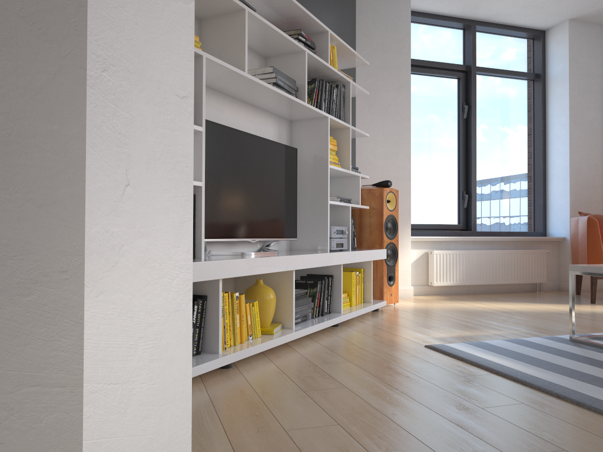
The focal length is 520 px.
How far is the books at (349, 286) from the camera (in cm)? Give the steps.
Opposite edges: (349, 270), (350, 306)
Actual size ≈ 27.2 cm
Size in pixels = √((350 - 349)² + (306 - 270)²) = 36 px
Depth = focal length × actual size / size in pixels = 520 × 27.2 / 36 = 392.9 cm
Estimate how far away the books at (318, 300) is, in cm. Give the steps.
Opposite edges: (309, 279), (322, 315)
Actual size ≈ 24.9 cm
Size in pixels = √((322 - 309)² + (315 - 279)²) = 38 px
Depth = focal length × actual size / size in pixels = 520 × 24.9 / 38 = 340.7 cm
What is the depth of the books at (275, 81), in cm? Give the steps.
Opposite edges: (248, 70), (296, 94)
Actual size ≈ 33.3 cm
Size in pixels = √((296 - 248)² + (94 - 70)²) = 54 px
Depth = focal length × actual size / size in pixels = 520 × 33.3 / 54 = 320.7 cm
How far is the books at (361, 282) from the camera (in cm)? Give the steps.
Opposite edges: (349, 268), (363, 303)
Actual size ≈ 29.8 cm
Size in pixels = √((363 - 349)² + (303 - 268)²) = 38 px
Depth = focal length × actual size / size in pixels = 520 × 29.8 / 38 = 407.8 cm
